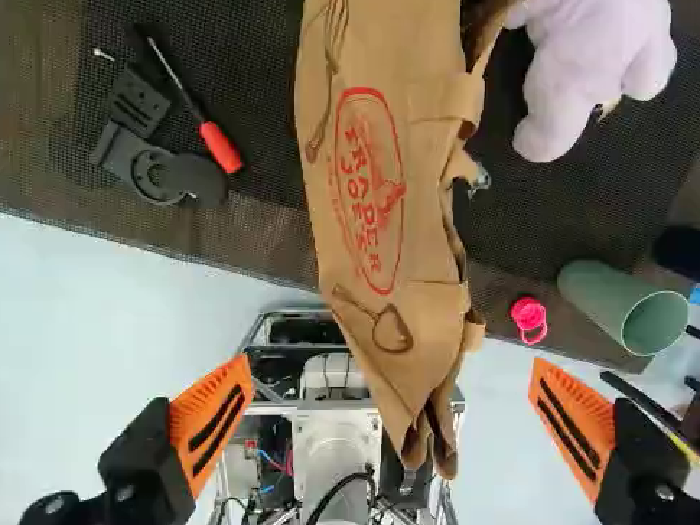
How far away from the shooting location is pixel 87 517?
0.347ft

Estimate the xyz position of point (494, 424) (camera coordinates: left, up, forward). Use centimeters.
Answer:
(-62.7, -70.9, 138.5)

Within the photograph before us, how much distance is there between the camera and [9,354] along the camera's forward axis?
1312 millimetres

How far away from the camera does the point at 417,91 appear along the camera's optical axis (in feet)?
0.667

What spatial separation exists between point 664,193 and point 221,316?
49.24 inches

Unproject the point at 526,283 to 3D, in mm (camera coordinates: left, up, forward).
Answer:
(-291, -34, 538)

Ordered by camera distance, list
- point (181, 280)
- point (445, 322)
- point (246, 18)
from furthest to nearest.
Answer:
point (181, 280), point (246, 18), point (445, 322)

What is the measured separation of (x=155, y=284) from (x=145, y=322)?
0.150 meters

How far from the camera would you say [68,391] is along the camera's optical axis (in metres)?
1.351

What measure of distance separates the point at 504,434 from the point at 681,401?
0.843 metres

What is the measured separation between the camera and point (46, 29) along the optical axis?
454mm

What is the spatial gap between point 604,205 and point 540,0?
1.013ft

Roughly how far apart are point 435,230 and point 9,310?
1.613 metres

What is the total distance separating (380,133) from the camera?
0.275 m

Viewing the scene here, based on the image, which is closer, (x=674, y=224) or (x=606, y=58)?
(x=606, y=58)

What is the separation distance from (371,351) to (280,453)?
2.198 ft

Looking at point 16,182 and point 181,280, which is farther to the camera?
point 181,280

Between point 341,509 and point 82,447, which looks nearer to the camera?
point 341,509

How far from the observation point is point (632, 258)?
52.2cm

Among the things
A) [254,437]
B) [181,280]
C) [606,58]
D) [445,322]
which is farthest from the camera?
[181,280]

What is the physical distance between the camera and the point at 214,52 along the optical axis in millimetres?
456

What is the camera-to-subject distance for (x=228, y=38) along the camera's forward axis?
0.451 metres

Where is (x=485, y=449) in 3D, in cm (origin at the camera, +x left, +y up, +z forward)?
(-60.8, -84.2, 142.5)
